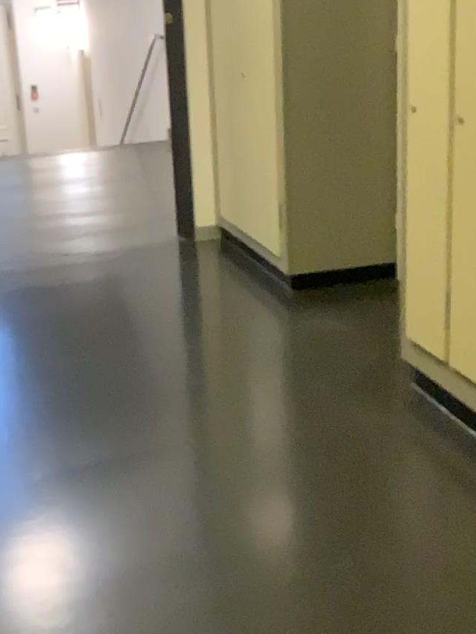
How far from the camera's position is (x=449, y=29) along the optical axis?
11.6ft

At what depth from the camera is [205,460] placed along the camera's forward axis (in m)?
3.60

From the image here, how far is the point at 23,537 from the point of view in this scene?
314 centimetres

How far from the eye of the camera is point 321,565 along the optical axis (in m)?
2.95

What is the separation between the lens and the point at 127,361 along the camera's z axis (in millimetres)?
4539

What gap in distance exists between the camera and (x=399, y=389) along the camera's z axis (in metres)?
4.14

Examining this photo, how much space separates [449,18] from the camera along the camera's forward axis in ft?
11.5

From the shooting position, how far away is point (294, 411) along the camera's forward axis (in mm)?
3975
